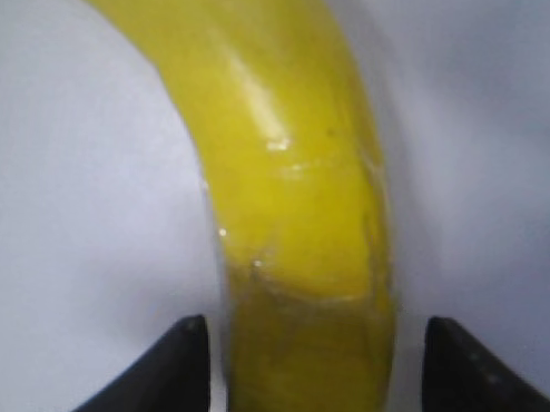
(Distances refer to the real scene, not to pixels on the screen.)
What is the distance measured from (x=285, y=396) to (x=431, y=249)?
3.8 centimetres

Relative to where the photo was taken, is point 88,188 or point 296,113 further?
point 88,188

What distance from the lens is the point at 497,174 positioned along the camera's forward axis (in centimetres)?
9.8

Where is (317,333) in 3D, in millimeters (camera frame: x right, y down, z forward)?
(8, 22, 95)

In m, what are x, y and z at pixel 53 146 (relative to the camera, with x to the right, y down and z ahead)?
(-0.043, -0.012, 0.110)

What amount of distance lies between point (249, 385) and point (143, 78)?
6.1cm

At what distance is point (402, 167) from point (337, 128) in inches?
0.73

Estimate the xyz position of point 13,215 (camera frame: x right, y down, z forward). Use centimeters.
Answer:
(-5.2, 0.2, 11.3)

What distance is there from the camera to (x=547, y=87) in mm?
95

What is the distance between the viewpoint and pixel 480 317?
10.3 centimetres

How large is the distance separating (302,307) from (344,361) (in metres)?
0.012

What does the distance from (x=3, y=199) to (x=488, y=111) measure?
0.311 feet

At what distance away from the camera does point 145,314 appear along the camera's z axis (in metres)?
0.113

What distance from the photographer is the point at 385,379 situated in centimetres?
9.9

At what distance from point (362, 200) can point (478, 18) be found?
1.49 inches

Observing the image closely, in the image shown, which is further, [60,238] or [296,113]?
[60,238]

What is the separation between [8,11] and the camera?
0.106m

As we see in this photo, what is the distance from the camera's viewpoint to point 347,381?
9.7 centimetres

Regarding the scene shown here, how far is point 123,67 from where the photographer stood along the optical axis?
10.5 cm

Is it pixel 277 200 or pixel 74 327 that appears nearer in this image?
pixel 277 200

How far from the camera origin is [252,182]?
0.303ft
